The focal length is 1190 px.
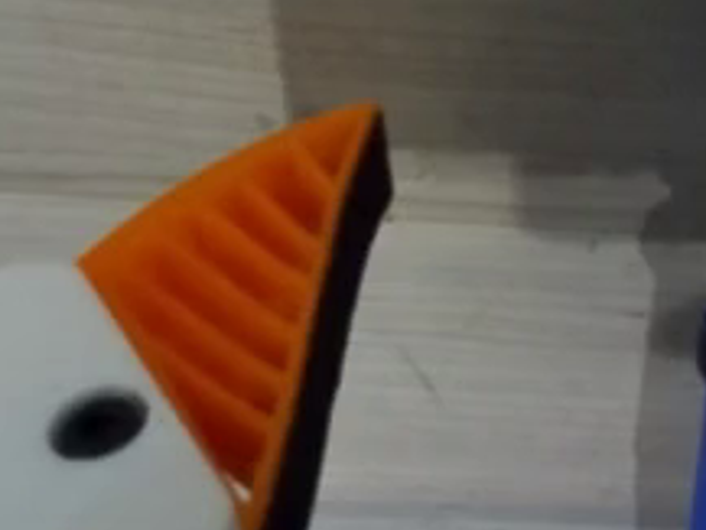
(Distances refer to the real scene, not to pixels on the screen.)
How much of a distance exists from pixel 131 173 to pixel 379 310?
2.38 inches

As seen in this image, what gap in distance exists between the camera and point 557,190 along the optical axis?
252 mm

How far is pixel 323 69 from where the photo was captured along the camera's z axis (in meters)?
0.245

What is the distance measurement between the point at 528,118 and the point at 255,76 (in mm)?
56

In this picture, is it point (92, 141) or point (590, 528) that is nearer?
point (92, 141)

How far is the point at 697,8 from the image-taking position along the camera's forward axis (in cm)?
22.2

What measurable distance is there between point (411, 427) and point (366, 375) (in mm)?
19

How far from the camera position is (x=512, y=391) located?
286 millimetres

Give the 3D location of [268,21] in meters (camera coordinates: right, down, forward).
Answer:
(-0.016, -0.048, 0.241)

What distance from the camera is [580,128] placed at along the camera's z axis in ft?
0.796

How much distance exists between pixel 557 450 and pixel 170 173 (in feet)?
0.369

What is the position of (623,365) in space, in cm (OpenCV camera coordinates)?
(6.2, 2.4, 27.7)

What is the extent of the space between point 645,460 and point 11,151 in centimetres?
16.0

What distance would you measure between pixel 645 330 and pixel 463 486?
66mm

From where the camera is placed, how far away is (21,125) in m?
0.265

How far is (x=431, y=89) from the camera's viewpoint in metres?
0.244

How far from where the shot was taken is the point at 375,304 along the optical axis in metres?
0.278

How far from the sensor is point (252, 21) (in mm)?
242

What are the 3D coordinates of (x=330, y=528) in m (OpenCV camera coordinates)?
(-0.004, 0.066, 0.321)
